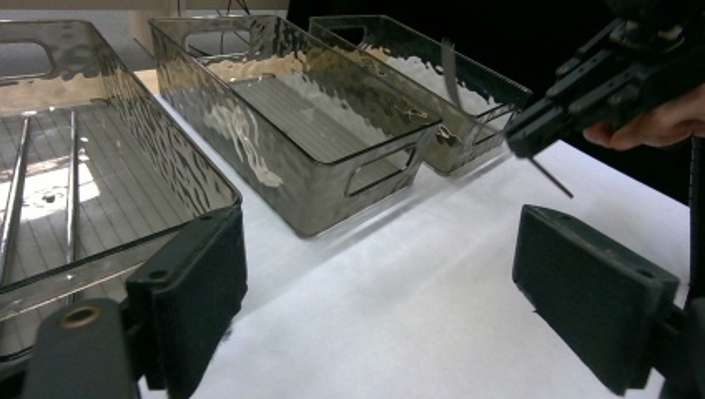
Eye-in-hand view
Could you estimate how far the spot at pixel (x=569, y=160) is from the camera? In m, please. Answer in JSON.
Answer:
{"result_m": 0.500}
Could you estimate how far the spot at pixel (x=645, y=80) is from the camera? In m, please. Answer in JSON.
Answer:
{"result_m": 0.218}
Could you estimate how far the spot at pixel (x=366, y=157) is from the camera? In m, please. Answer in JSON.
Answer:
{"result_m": 0.263}
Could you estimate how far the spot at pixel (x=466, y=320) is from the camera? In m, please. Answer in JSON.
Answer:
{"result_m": 0.262}
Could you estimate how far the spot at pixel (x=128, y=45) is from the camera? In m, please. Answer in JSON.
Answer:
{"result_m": 1.346}
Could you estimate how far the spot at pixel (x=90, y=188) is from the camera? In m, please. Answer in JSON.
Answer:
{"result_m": 0.268}
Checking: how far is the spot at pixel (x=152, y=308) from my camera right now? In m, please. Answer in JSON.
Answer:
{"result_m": 0.061}
